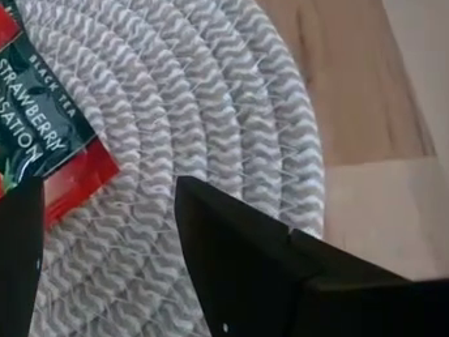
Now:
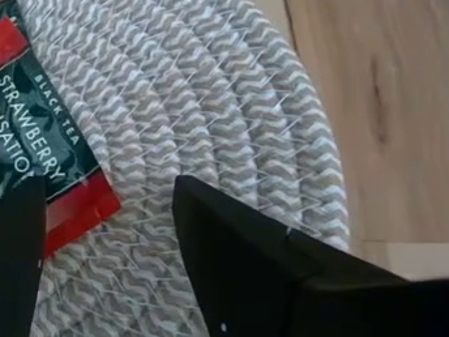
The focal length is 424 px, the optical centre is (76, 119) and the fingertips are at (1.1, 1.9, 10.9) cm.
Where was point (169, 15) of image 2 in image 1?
out of view
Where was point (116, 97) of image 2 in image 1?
[107, 71]
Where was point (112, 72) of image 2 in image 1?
[101, 48]
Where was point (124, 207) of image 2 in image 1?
[122, 171]
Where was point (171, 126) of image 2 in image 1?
[159, 93]
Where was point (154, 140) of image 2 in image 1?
[145, 107]
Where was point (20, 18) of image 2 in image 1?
[14, 6]
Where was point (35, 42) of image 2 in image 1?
[28, 26]
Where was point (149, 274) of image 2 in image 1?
[149, 229]
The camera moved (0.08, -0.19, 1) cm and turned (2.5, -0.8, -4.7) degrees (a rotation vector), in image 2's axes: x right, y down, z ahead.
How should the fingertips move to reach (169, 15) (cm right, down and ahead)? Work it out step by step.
Same point in image 1: out of view, so can't triangulate
Estimated depth ≈ 12.9 cm
Right of the camera = (x - centre x) * depth / focal length = (169 - 76) * 12.9 / 424 = 2.8 cm
Down from the camera = (y - centre y) * depth / focal length = (15 - 119) * 12.9 / 424 = -3.2 cm
From the fingertips = (right, down, depth) - fingertips = (2.8, -3.2, 12.9) - (1.1, 1.9, 10.9) = (1.7, -5.1, 2.0) cm
Would closing now pinch that exact spot? no
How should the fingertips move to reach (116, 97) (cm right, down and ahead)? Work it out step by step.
Same point in image 1: (107, 71)
Lens distortion: small
Without the rotation = (107, 71) rotated by (-2.5, 0.8, 4.7) degrees = (116, 93)
Disparity in y = 93 - 97 = -4 px, too small to triangulate
Estimated depth ≈ 12.3 cm
Right of the camera = (x - centre x) * depth / focal length = (116 - 76) * 12.3 / 424 = 1.2 cm
Down from the camera = (y - centre y) * depth / focal length = (97 - 119) * 12.3 / 424 = -0.6 cm
From the fingertips = (right, down, depth) - fingertips = (1.2, -0.6, 12.3) - (1.1, 1.9, 10.9) = (0.1, -2.5, 1.4) cm
Would closing now pinch that exact spot? no
